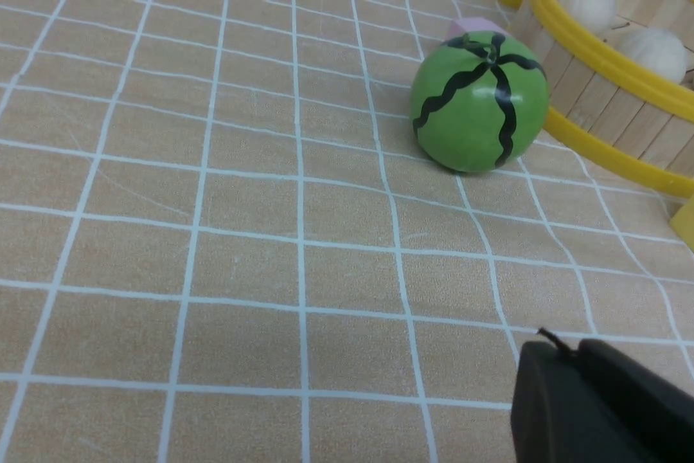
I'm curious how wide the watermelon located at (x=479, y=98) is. 7.2 centimeters.
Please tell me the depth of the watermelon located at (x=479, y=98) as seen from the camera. 29.1 centimeters.
